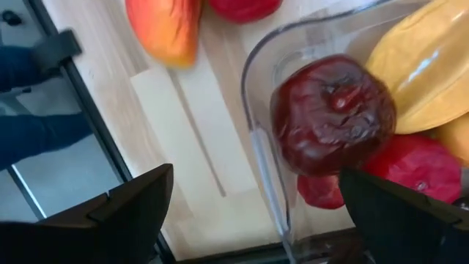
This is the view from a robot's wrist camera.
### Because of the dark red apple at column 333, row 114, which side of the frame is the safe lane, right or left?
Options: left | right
left

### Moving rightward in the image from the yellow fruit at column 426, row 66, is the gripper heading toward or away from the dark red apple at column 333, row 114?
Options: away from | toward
away from

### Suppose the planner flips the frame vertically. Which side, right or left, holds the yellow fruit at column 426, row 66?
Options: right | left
right

